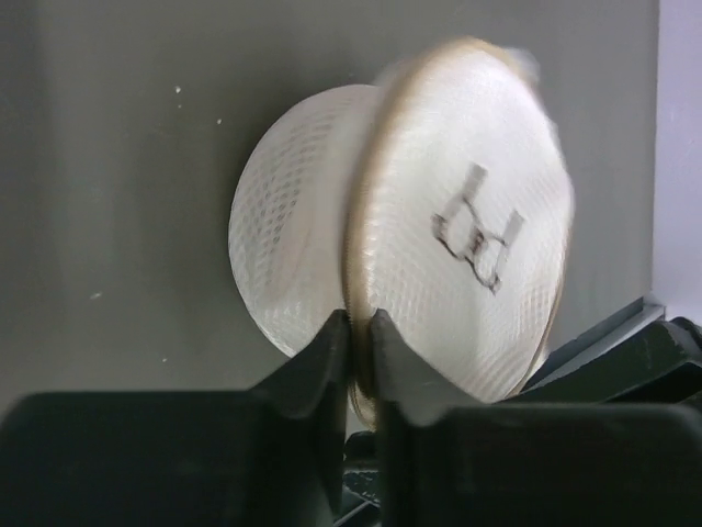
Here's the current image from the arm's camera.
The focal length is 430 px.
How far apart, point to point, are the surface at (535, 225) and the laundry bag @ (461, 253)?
55 millimetres.

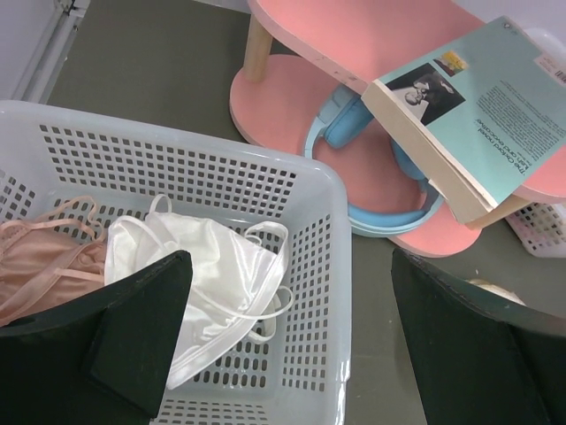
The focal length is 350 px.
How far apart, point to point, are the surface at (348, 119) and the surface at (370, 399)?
310 millimetres.

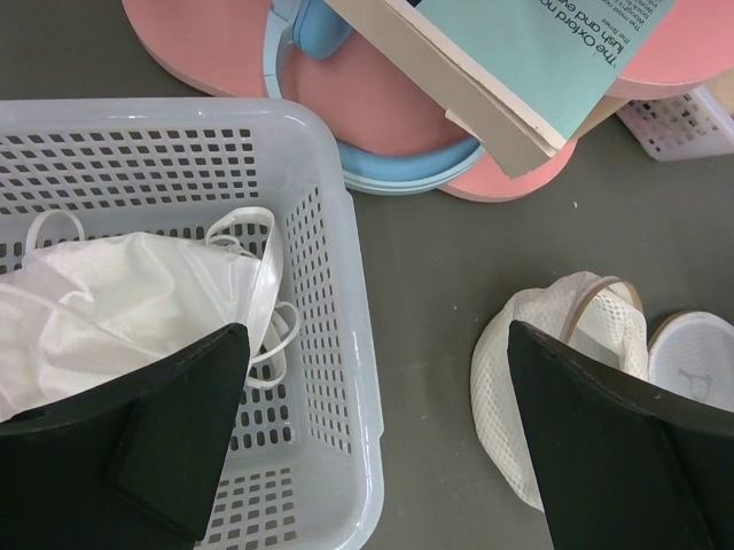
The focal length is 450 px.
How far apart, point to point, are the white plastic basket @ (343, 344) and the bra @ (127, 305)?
142 millimetres.

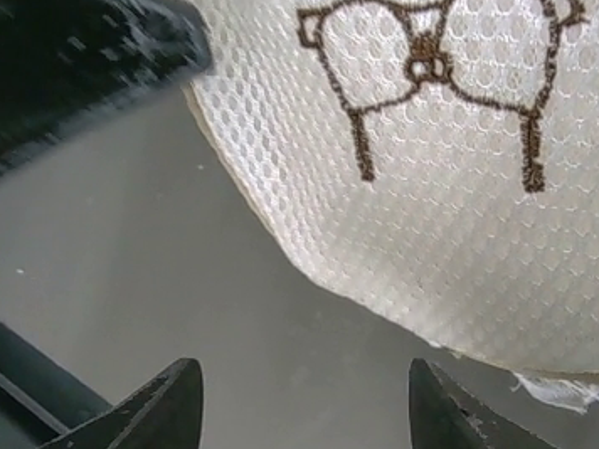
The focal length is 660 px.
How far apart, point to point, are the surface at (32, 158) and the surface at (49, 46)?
21 millimetres.

